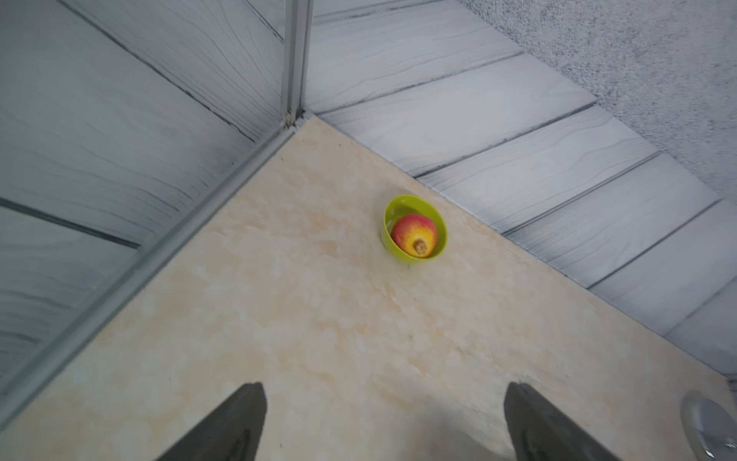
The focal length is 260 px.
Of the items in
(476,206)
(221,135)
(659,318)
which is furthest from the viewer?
(659,318)

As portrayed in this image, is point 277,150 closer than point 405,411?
No

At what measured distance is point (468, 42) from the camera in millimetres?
330

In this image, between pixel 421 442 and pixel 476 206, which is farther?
pixel 476 206

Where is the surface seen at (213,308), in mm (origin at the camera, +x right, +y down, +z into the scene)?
(-188, 72, 299)

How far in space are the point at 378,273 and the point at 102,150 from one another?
322mm

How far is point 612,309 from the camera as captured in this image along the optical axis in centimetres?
57.1

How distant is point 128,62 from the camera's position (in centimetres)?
21.8

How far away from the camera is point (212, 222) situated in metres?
0.344

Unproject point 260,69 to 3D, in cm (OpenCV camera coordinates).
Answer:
(-16.0, -22.4, 35.8)

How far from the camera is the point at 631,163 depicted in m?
0.375

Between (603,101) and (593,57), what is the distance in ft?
0.187

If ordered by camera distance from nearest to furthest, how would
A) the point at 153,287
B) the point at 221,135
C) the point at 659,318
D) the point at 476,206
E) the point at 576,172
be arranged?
the point at 153,287
the point at 221,135
the point at 576,172
the point at 476,206
the point at 659,318

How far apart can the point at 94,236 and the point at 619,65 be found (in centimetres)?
60.4

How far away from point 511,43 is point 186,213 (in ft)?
1.505

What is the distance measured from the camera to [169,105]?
0.267 metres

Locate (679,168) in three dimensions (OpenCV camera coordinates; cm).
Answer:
(42.8, -9.9, 36.3)

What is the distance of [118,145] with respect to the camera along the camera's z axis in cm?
24.1

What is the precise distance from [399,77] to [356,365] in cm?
37.8

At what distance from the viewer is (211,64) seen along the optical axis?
0.288m

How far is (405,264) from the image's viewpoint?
0.418 meters

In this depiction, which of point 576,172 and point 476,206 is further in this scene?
point 476,206

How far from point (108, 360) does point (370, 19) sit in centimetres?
46.2
